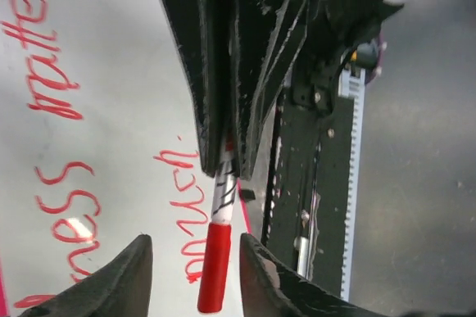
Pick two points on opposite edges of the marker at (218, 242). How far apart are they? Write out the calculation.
Physical size ≈ 7.7 cm
Opposite edges: (209, 313), (232, 145)
Size in the image = √((232 - 209)² + (313 - 145)²) = 170 px
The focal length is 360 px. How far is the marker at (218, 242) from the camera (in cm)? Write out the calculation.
Distance from the camera = focal length · physical size / size in the image = 360 · 7.7 / 170 = 16.3 cm
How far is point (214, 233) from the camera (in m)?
0.16
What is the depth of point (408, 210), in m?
0.52
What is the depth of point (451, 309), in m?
0.51
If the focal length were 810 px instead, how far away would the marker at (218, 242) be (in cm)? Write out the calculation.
Distance from the camera = focal length · physical size / size in the image = 810 · 7.7 / 170 = 36.7 cm
